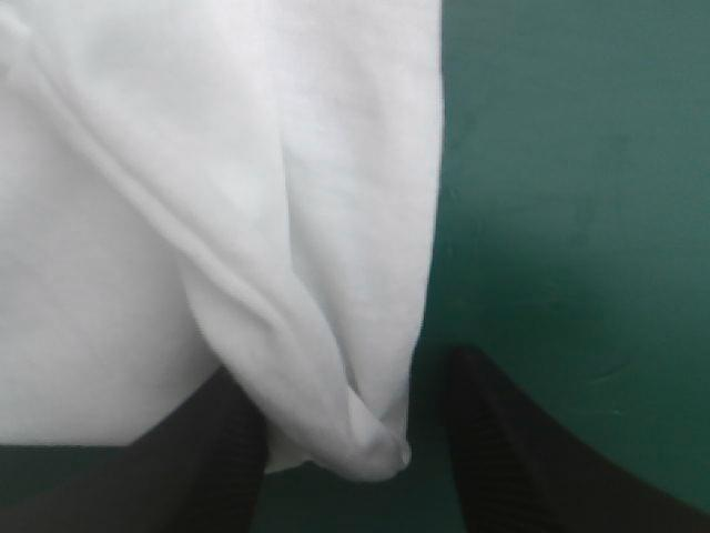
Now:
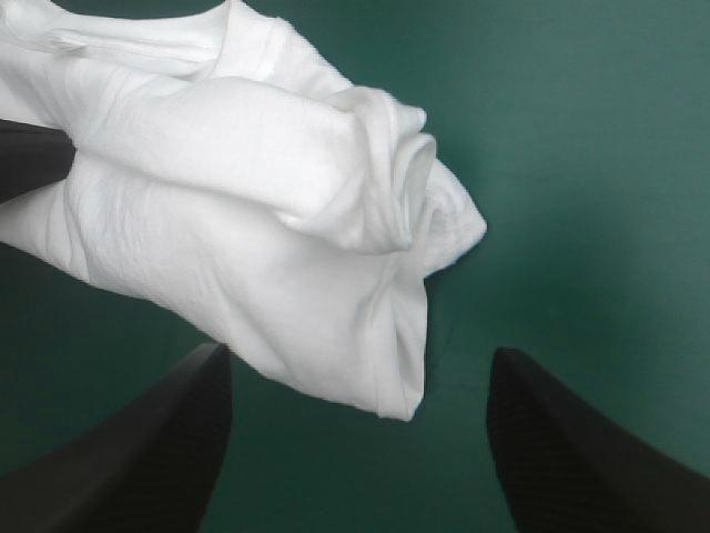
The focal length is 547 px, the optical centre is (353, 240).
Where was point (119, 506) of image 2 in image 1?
on the gripper
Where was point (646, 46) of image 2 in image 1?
out of view
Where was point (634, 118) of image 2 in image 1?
out of view
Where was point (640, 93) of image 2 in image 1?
out of view
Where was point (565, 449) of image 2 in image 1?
on the gripper
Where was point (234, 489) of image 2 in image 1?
out of view
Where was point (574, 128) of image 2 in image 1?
out of view
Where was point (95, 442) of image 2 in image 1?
on the gripper
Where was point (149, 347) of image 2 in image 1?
out of view
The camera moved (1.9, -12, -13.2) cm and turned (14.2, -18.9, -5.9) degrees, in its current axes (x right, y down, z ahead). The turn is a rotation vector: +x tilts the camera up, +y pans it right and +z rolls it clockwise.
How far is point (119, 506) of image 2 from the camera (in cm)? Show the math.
Match in image 1: it moves with the camera, so can't triangulate
Estimated depth ≈ 6.9 cm
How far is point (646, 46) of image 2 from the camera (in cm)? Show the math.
Match in image 1: out of view, so can't triangulate
Estimated depth ≈ 19.0 cm
